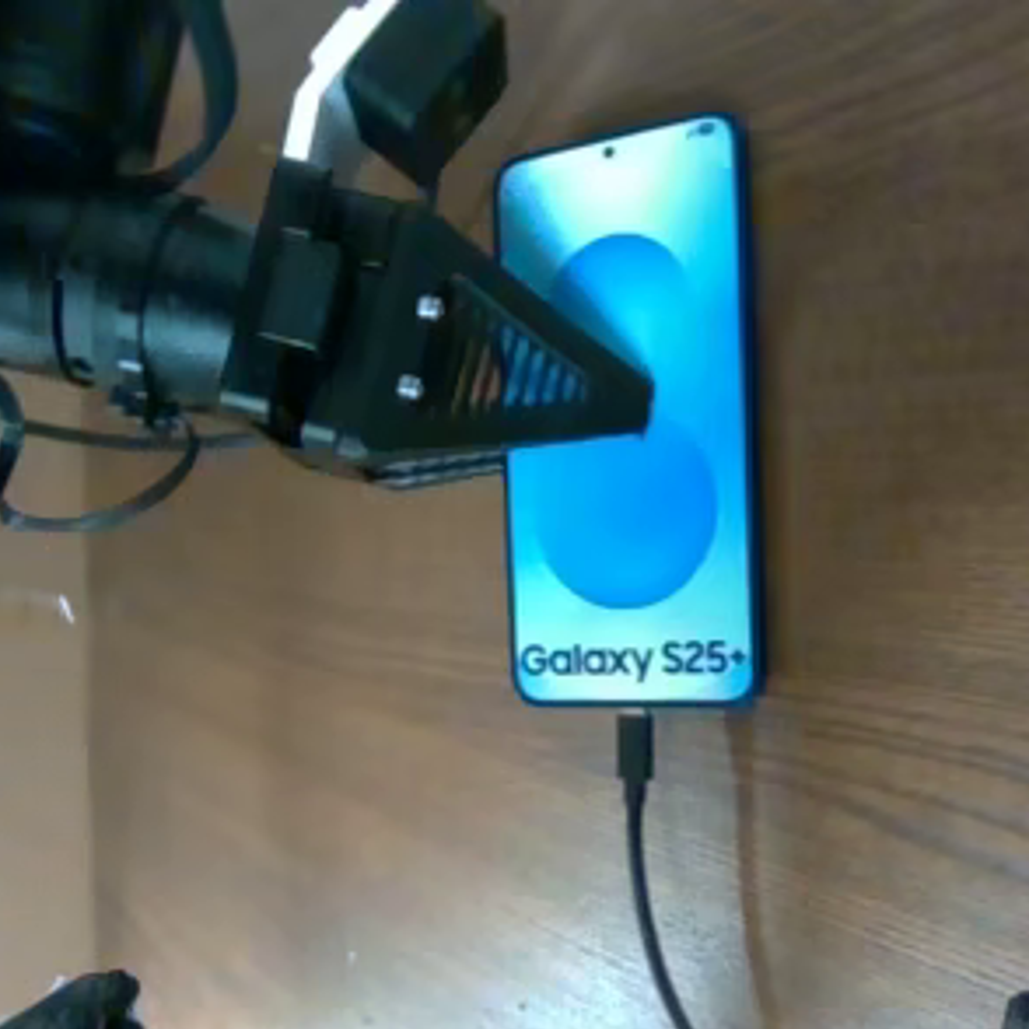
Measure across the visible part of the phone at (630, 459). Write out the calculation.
True size: about 15.8 cm
Endpoints: (619, 134), (639, 700)
Size in pixels = sqrt((639 - 619)^2 + (700 - 134)^2) = 566 px
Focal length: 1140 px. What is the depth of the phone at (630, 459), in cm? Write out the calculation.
Distance = focal length * true size / size in pixels = 1140 * 15.8 / 566 = 31.8 cm
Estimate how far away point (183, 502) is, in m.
0.69
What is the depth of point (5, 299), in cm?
30.2
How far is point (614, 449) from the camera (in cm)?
32.1
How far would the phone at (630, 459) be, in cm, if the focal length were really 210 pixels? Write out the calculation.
Distance = focal length * true size / size in pixels = 210 * 15.8 / 566 = 5.9 cm
